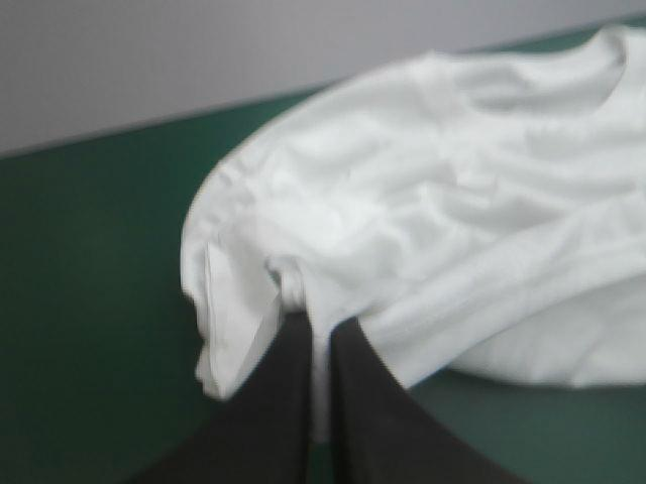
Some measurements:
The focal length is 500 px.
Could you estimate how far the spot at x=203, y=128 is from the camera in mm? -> 407
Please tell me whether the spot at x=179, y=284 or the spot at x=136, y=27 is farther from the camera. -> spot at x=136, y=27
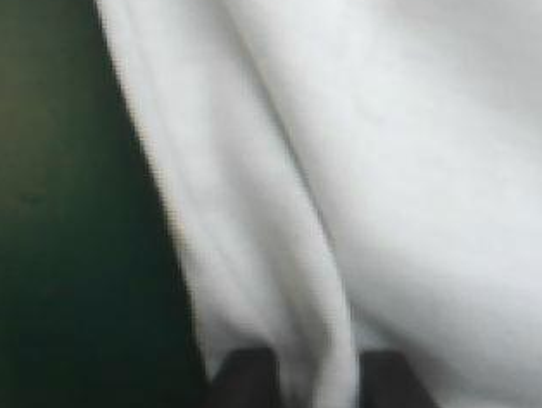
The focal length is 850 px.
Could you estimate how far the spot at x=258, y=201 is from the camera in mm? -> 114
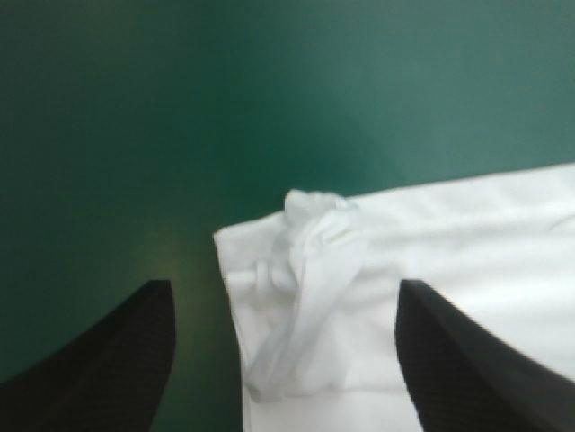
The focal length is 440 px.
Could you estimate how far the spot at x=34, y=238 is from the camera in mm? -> 211
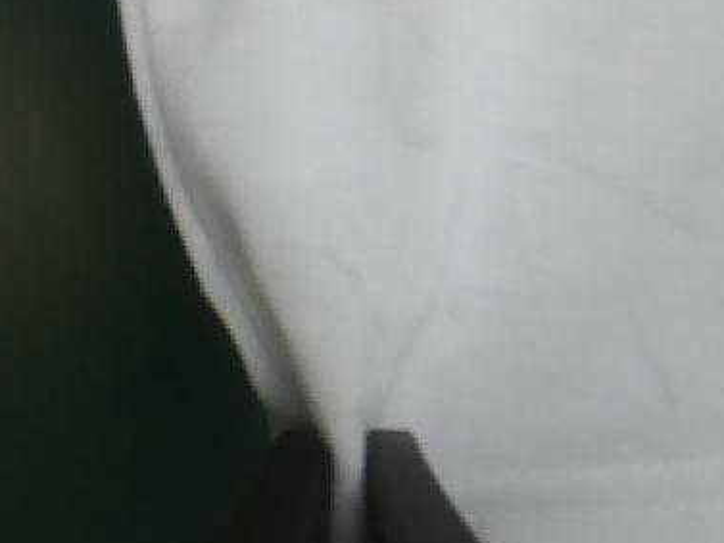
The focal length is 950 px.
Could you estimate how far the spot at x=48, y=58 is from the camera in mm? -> 179
